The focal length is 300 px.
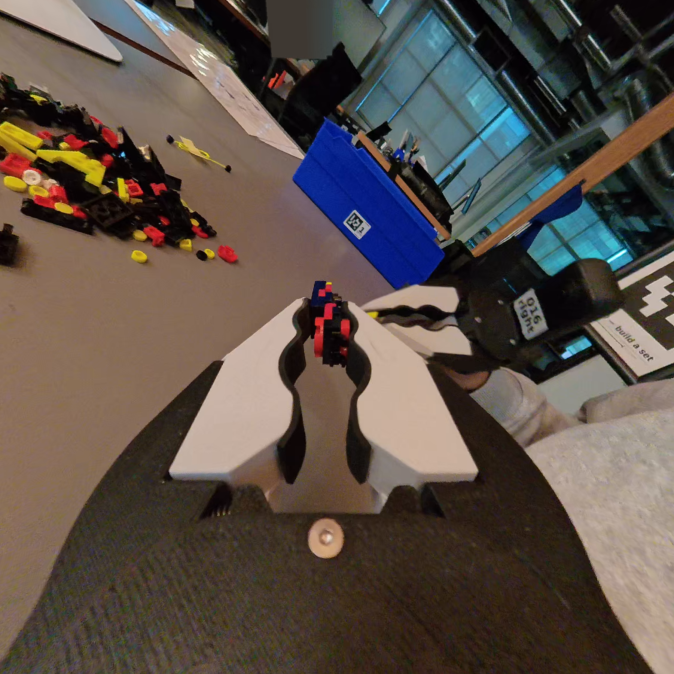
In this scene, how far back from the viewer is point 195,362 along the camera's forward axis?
0.170 meters

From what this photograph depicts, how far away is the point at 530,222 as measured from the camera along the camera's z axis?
94.21 inches

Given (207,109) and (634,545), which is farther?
(207,109)

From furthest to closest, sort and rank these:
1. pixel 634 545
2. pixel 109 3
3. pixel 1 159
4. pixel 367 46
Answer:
pixel 367 46 → pixel 109 3 → pixel 634 545 → pixel 1 159

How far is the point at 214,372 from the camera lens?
90 mm

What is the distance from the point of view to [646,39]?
2794mm

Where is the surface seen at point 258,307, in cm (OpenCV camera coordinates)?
(-6.3, -2.3, 23.9)

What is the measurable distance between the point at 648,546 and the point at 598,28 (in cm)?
500.4

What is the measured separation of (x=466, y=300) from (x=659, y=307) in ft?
2.155

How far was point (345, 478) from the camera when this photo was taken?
0.199 m

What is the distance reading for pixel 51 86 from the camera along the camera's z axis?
0.720 ft

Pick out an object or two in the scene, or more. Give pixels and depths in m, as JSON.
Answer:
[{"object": "lego chunk", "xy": [329, 325], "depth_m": 0.125}, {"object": "table", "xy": [88, 362], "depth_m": 0.131}]

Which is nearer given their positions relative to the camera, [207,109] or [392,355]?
[392,355]

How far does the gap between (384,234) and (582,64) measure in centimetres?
536.8

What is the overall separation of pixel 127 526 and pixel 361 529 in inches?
1.68

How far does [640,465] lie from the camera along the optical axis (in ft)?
0.774

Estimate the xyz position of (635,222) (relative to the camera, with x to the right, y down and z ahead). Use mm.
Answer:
(4506, -1731, 4638)

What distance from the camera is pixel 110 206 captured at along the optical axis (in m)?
0.181
